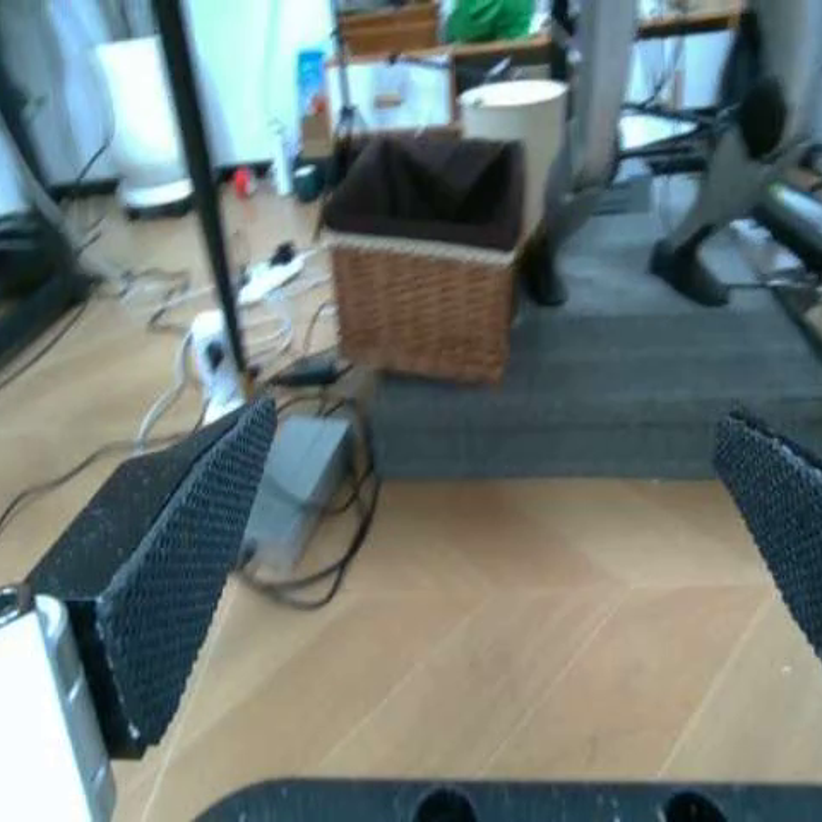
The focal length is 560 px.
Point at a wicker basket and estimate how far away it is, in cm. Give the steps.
Pixel: (423, 307)
Endpoints: (338, 300), (510, 317)
Apparent size = √((510 − 338)² + (317 − 300)²) = 173 px
Physical size ≈ 29.2 cm
Depth = focal length × physical size ÷ apparent size = 560 × 29.2 ÷ 173 = 94.5 cm
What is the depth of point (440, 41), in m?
2.167
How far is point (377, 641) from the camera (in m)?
0.782
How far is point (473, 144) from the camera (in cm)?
122.3
